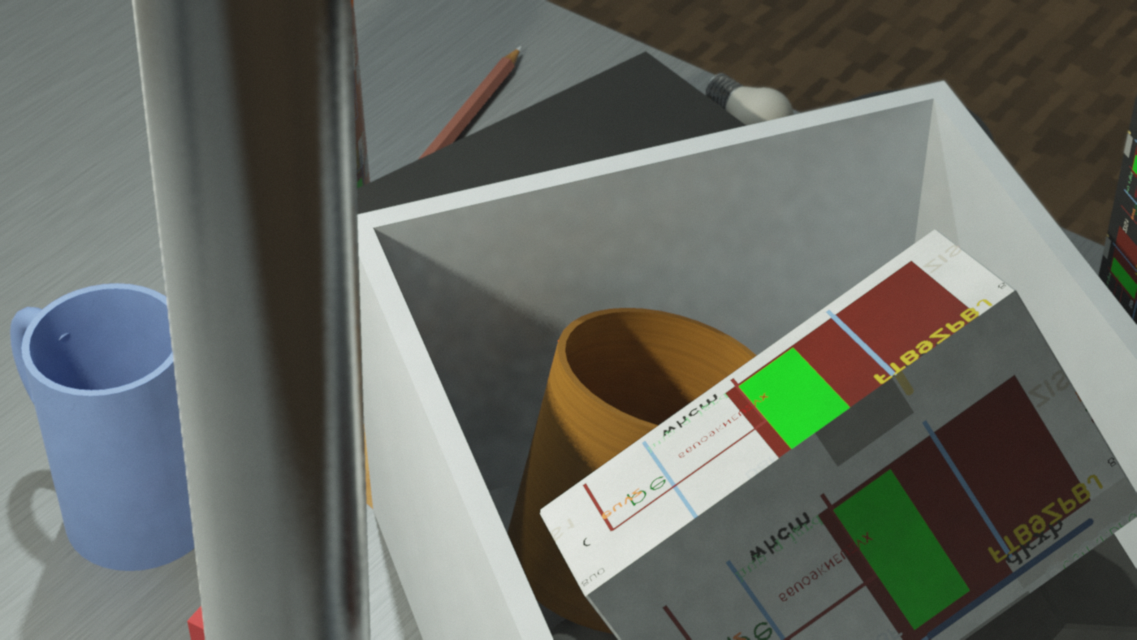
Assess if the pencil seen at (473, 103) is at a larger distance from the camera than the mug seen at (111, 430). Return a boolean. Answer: true
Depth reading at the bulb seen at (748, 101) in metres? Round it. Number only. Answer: 1.15
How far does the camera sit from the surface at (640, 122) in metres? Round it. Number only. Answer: 1.10
